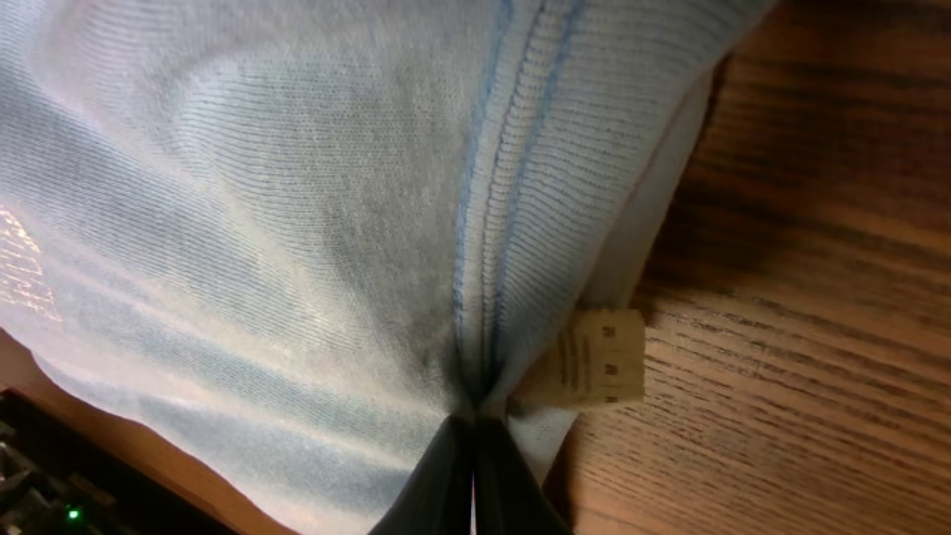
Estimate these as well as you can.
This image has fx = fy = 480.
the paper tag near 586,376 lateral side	right
